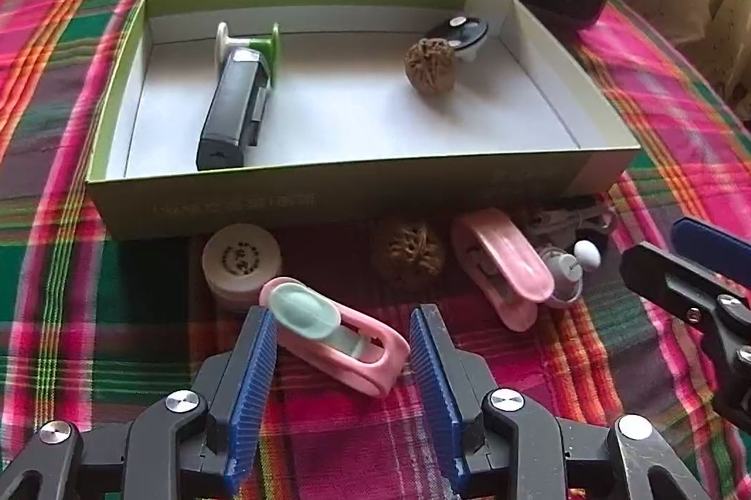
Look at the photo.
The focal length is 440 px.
Measured side to side, is the brown wrinkled walnut located at (431, 64) larger than 1 centimetre? -> yes
